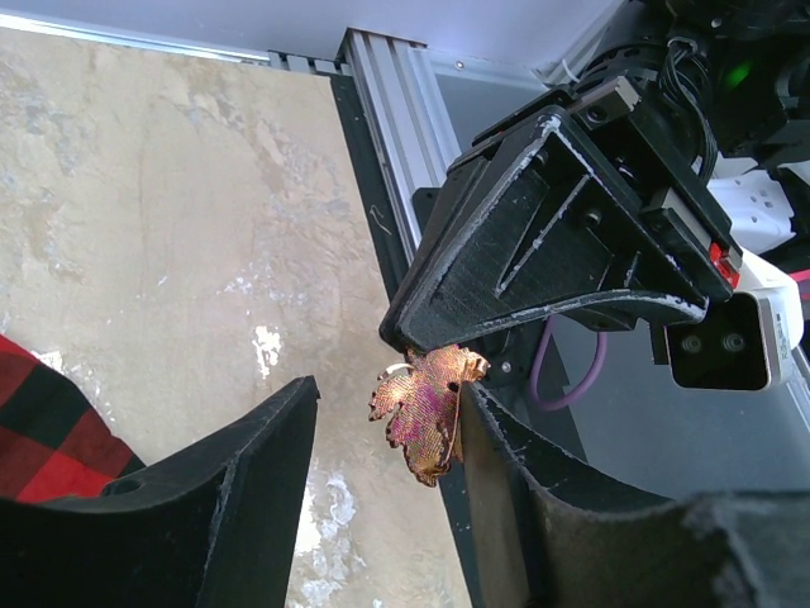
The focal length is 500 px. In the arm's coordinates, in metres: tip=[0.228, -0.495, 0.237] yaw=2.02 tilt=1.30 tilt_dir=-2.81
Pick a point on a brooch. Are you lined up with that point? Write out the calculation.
Brooch: at (429, 408)
Going straight down, the gripper lands at: (385, 389)
Error right in the image ≈ 0.013 m
Error up in the image ≈ -0.005 m
Image right, in the arm's axes = (cos(yaw), sin(yaw)) = (cos(2.02), sin(2.02)) = (-0.434, 0.901)
Image up, in the arm's axes = (-sin(yaw), cos(yaw)) = (-0.901, -0.434)
Move = error right * image right + error up * image up = 0.013 * (-0.434, 0.901) + (-0.005) * (-0.901, -0.434) = (-0.001, 0.014) m
New position = tip + move = (0.228, -0.495) + (-0.001, 0.014) = (0.227, -0.481) m
Length of the move = sqrt((-0.001)^2 + 0.014^2) = 0.014 m
Lined up (within 0.02 m)? 0.014 < 0.02, so yes
